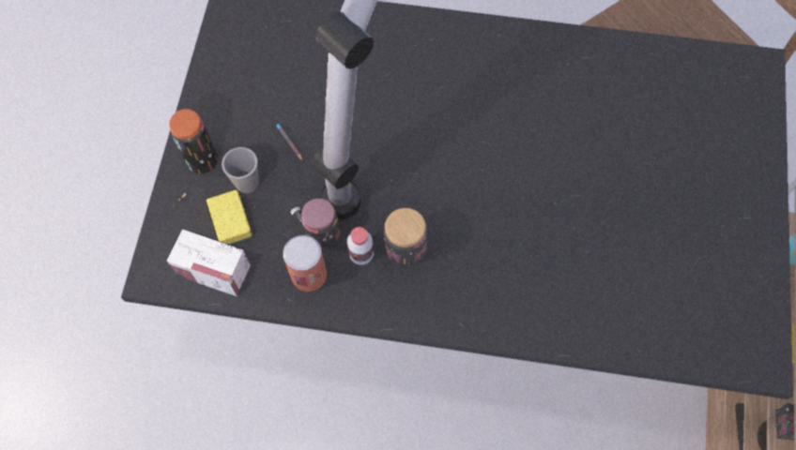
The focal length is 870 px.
[request] i need the depth for the spot at (334, 59)
[reply] About 4 feet
[request] From this vantage point, how far off is the cup near (240, 167)?
[reply] About 6 feet
[request] closer one? the sponge near (229, 218) / the spot at (258, 325)
[reply] The sponge near (229, 218)
[request] How far from the camera would you say the bottle near (360, 246) is?
[reply] About 5 feet
[request] depth of the box near (209, 262)
[reply] About 5 feet
[request] Figure out whether the spot at (10, 34) or the spot at (386, 382) is nearer the camera.
[reply] The spot at (386, 382)
[request] Where along the depth axis is the spot at (213, 264), counting from the camera?
[reply] About 5 feet
